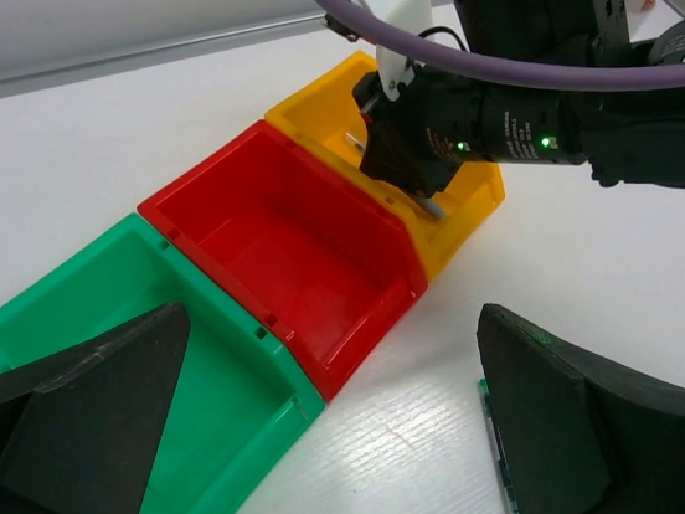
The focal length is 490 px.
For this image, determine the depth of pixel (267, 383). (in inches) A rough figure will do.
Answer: 14
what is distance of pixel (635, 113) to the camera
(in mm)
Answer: 208
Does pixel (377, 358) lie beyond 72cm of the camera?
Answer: No.
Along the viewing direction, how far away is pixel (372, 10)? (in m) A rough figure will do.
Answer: 0.26
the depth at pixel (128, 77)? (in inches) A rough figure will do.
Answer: 19
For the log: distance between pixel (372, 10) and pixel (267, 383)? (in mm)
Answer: 248
